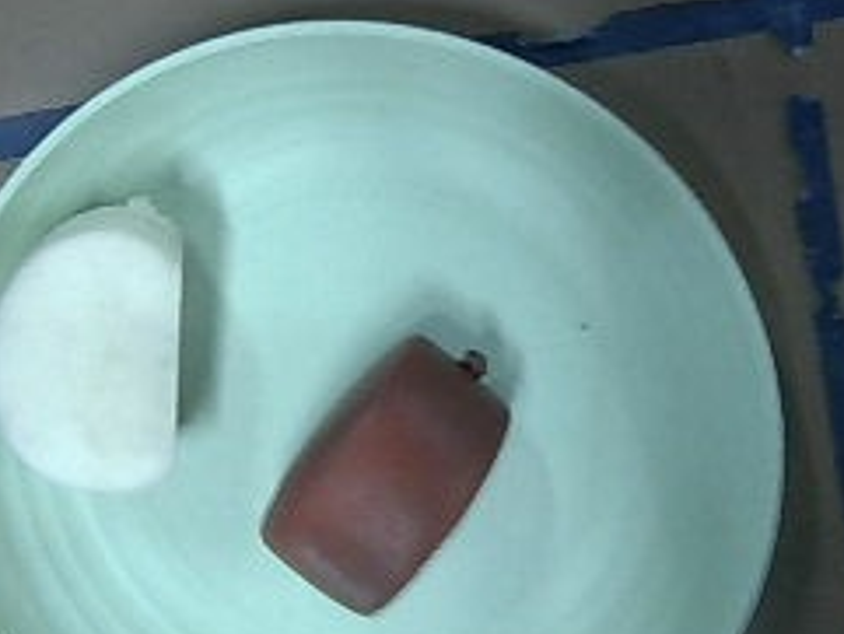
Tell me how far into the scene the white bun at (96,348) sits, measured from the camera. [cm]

Estimated at 36.2 centimetres.

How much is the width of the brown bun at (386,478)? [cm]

About 3.5 centimetres, judging by the image.

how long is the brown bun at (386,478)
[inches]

It's 2.4 inches long.

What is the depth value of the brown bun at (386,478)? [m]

Maybe 0.354 metres.

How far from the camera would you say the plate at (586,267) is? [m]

The camera is 0.368 metres from the plate at (586,267).

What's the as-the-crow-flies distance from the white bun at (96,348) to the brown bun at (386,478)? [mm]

Estimated: 71 millimetres.

